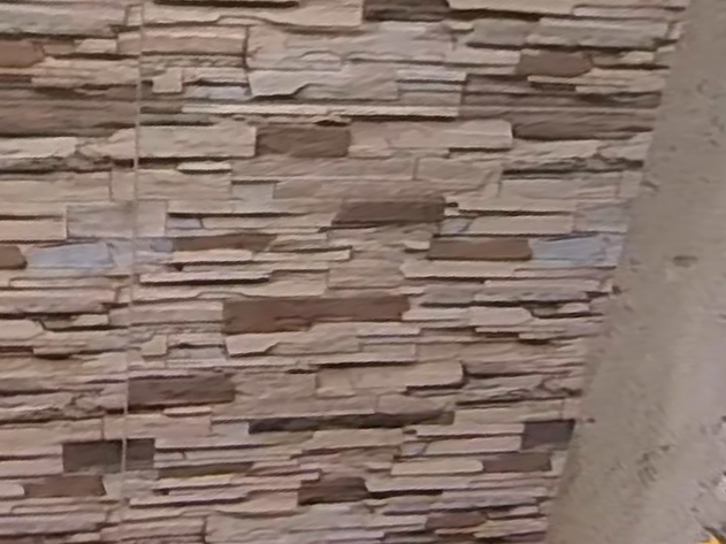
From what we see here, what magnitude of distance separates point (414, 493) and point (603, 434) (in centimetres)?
18.1

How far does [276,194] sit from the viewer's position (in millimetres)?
630

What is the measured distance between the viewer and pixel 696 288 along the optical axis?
832 mm

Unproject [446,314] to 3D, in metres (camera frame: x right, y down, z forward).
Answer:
(0.060, 0.035, 0.730)

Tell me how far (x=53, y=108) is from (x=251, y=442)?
1.040 feet

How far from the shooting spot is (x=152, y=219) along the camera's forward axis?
1.967 feet

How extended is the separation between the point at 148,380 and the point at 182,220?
0.435 feet

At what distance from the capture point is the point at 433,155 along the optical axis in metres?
0.671

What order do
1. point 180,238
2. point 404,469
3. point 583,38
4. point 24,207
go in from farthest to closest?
point 404,469
point 583,38
point 180,238
point 24,207

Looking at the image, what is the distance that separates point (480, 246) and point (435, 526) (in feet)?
0.860

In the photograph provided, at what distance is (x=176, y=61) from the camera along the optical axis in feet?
1.861

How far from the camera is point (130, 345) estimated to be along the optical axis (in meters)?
0.627

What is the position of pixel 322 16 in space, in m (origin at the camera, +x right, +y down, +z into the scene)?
(-0.031, -0.174, 0.598)

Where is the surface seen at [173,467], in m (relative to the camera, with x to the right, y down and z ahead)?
(-0.154, 0.161, 0.677)

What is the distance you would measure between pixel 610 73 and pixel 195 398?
387mm

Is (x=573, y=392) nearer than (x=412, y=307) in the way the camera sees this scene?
No

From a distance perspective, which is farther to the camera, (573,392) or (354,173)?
(573,392)

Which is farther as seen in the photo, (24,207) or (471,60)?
(471,60)

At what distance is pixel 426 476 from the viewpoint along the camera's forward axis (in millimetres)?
783

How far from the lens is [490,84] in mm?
669

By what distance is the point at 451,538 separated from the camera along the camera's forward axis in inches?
32.16

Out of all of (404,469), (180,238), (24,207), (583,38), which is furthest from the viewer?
(404,469)

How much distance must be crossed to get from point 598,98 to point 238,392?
1.132 feet
